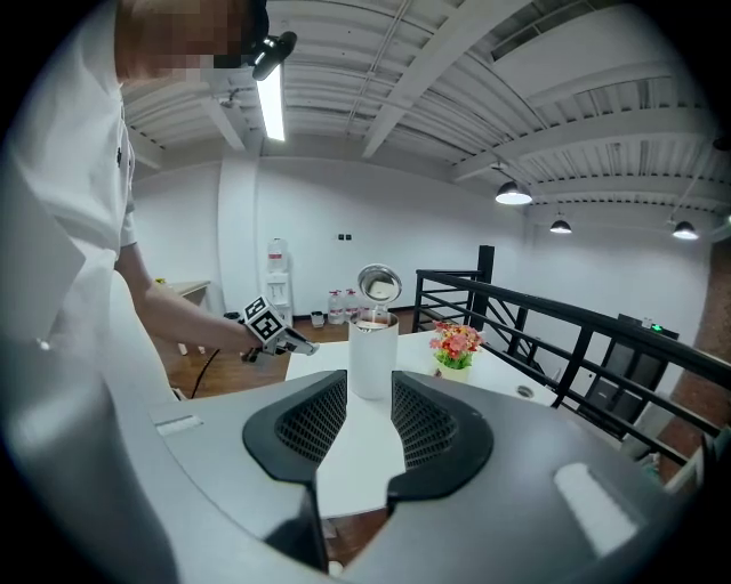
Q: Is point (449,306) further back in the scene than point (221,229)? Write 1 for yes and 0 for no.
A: 0
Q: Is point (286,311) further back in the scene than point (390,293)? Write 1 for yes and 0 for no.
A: 1
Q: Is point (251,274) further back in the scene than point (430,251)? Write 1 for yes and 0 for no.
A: 0
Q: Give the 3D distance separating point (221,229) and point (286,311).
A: 5.2 ft
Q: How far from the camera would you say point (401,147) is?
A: 8.5 ft
